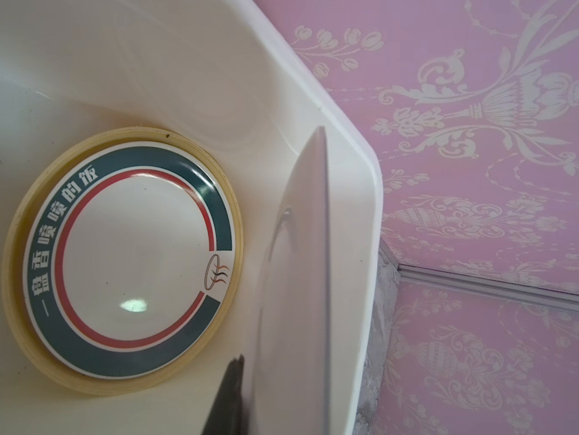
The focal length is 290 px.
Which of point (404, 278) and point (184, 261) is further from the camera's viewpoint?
point (404, 278)

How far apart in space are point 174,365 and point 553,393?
840mm

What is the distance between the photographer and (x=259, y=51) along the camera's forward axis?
13.7cm

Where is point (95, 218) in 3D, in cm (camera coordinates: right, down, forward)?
(-14.5, 0.1, 20.0)

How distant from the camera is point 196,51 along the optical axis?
0.14m

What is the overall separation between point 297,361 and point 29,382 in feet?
0.81

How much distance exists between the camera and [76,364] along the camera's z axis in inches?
7.33

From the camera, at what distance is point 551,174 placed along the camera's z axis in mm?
437

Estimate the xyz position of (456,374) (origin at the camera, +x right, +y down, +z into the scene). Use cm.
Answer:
(41.9, 37.1, 79.0)

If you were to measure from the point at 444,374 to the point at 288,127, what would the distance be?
842 millimetres

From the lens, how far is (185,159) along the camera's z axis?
0.24m

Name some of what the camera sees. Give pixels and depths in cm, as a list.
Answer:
- teal-and-red ringed plate [128,264]: 22.6 cm
- yellow plate [10,264]: 15.3 cm

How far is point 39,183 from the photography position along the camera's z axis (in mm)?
161

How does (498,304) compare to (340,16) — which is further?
(498,304)

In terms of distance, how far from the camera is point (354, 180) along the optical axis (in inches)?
9.78

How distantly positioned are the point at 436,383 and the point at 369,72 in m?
0.77

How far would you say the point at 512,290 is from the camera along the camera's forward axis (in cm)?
79.3

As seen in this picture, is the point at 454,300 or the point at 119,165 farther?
the point at 454,300
